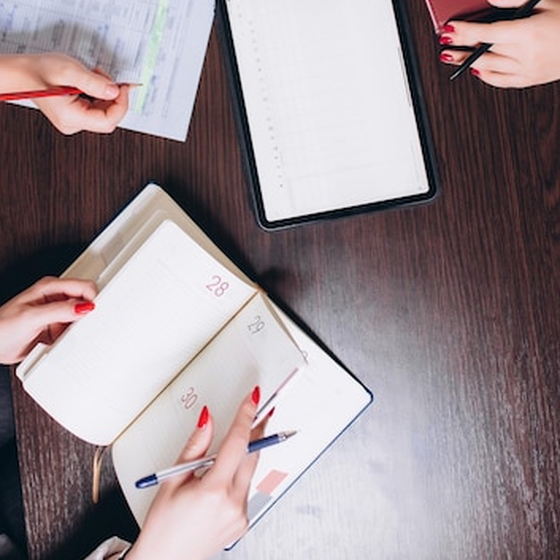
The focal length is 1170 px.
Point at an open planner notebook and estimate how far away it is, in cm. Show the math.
Location: (183, 356)
Opposite edges: (65, 273), (332, 441)
Apparent size = √((332 - 65)² + (441 - 273)²) = 315 px
Physical size ≈ 28.2 cm
Distance = focal length · physical size / apparent size = 1170 · 28.2 / 315 = 104.7 cm
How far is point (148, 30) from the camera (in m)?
1.100
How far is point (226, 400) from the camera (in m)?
1.036
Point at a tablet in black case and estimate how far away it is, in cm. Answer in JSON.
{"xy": [326, 91], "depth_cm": 108.9}
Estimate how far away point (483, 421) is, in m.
1.078
